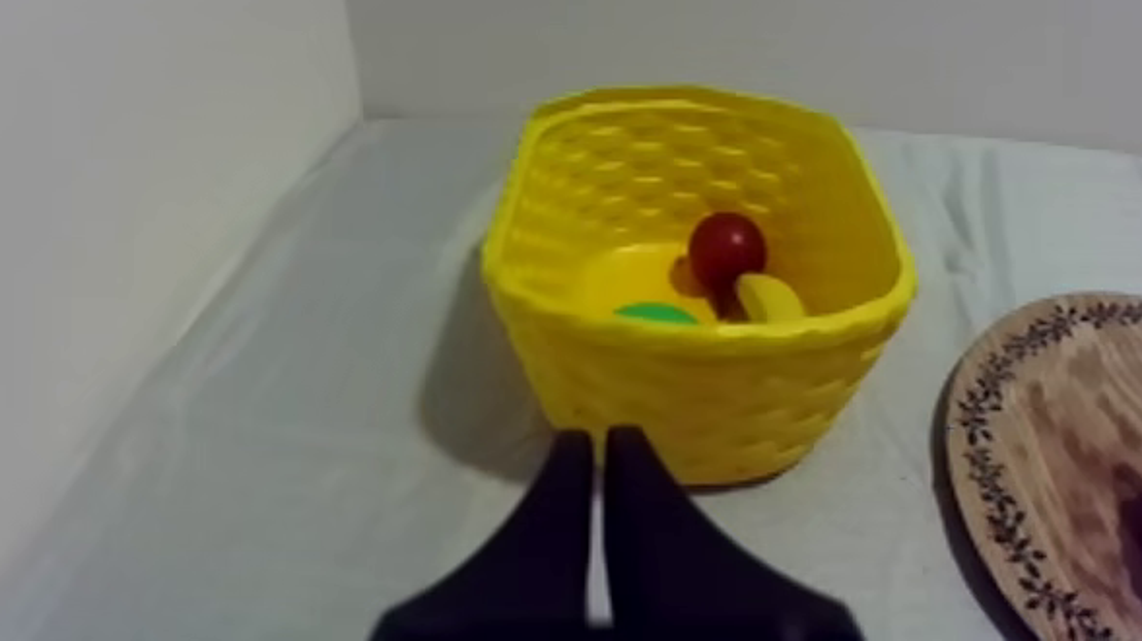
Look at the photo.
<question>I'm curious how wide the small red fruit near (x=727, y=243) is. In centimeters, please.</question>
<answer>4.9 cm</answer>
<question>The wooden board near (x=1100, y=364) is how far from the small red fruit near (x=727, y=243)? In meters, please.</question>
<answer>0.262 m</answer>
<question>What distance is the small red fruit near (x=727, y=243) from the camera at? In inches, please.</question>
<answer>18.1 in</answer>
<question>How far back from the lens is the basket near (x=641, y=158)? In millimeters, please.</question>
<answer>496 mm</answer>
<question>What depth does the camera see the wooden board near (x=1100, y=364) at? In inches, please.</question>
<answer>15.6 in</answer>
